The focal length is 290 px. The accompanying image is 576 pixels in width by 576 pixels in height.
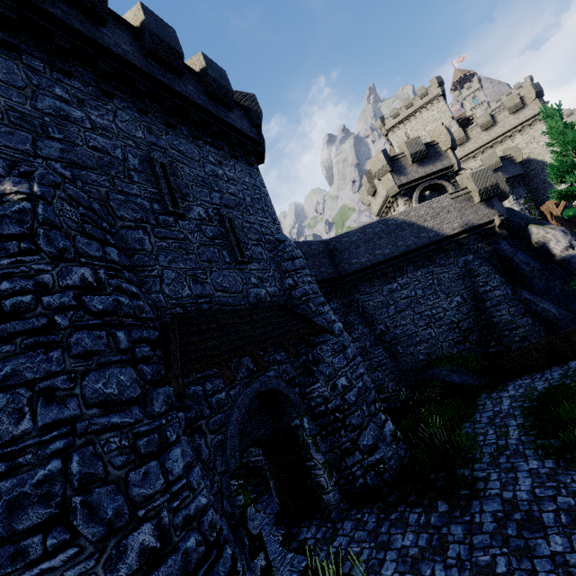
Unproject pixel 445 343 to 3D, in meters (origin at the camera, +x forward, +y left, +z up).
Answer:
(17.20, -9.43, -3.31)

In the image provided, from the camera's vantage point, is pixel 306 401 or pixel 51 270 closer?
pixel 51 270

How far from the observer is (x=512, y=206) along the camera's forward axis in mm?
31797

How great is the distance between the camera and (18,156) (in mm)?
5598

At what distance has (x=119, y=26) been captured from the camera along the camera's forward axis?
348 inches

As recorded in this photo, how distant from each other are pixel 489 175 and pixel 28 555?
23.0 metres

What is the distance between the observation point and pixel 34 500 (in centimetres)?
345

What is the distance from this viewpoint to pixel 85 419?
406 centimetres

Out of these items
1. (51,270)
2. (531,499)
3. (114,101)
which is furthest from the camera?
(114,101)

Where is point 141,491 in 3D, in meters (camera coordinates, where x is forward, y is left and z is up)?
(4.06, 2.06, -2.88)

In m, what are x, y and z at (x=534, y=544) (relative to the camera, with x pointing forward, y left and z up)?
(5.39, -4.61, -4.79)

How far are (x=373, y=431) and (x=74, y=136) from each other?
1215 centimetres

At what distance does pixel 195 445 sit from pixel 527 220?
76.5ft

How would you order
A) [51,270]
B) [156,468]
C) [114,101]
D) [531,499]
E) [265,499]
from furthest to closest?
1. [265,499]
2. [114,101]
3. [531,499]
4. [51,270]
5. [156,468]

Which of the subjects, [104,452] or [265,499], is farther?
[265,499]

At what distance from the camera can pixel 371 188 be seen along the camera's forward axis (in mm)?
25688

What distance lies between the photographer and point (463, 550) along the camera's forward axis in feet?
19.2

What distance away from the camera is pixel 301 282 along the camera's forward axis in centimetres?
1158

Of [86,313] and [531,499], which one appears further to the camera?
[531,499]

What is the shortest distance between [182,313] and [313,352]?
5031 mm

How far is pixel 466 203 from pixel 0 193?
69.0 feet

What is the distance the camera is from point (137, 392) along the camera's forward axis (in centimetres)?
485

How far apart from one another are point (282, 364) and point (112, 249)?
5.80 m
